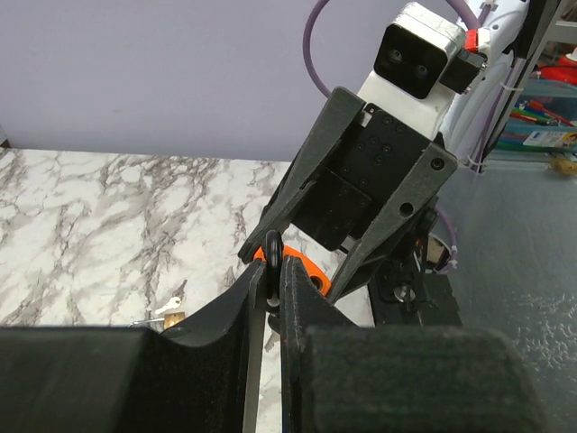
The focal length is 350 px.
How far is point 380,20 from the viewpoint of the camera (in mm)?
610

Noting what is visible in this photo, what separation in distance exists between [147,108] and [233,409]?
770 mm

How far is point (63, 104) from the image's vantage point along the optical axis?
720 millimetres

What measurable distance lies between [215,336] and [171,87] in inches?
28.61

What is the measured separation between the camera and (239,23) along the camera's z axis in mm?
617

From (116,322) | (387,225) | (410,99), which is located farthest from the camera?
(116,322)

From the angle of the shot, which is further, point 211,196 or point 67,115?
point 67,115

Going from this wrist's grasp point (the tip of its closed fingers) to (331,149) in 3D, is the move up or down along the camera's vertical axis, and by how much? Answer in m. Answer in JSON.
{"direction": "up", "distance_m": 0.063}

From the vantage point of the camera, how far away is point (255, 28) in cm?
62.2

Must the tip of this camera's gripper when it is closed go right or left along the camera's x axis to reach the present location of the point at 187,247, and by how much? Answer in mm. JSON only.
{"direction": "left", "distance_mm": 159}

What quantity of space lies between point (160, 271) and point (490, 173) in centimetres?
70.7

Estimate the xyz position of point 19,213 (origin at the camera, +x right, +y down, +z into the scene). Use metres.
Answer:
(-0.466, -0.014, 0.598)

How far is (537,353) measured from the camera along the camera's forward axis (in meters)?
0.463

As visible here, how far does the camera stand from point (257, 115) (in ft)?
2.411

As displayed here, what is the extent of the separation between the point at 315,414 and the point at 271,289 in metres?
0.105

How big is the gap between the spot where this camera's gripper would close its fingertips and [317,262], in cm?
41.7

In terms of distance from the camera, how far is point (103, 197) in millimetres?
642

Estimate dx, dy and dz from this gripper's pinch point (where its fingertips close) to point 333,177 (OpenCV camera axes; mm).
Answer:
(36, -49, 95)

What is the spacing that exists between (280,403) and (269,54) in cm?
57.6

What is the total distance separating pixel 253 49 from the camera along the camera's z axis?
645 millimetres

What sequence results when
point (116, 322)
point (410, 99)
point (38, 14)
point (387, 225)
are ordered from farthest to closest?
point (38, 14) > point (116, 322) > point (410, 99) > point (387, 225)

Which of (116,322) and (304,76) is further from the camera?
(304,76)

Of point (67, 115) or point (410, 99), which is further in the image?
point (67, 115)

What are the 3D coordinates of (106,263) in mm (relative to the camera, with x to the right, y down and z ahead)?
(-280, 64, 531)

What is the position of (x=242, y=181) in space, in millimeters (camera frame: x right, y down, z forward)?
(-99, -78, 701)

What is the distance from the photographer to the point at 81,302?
48.0 cm

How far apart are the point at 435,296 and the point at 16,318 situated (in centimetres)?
57.6
